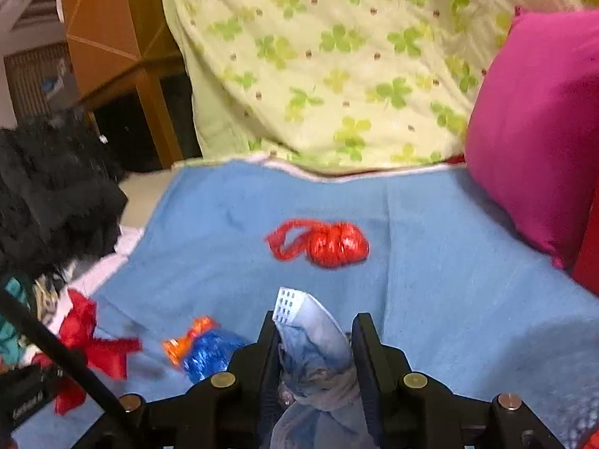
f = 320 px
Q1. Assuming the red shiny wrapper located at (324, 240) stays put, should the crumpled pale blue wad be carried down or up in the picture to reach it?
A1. Up.

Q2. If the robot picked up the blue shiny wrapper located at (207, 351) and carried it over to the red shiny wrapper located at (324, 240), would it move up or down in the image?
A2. Up.

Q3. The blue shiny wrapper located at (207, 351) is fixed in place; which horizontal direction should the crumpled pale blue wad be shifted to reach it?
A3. Left.

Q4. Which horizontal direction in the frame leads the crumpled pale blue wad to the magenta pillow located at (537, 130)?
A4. Right.

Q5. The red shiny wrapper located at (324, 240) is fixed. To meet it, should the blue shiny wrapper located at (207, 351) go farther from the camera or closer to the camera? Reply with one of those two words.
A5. Farther.

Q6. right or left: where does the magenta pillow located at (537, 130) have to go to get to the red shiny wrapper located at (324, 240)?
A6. Left.

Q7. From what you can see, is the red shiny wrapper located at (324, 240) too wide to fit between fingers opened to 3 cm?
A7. Yep.

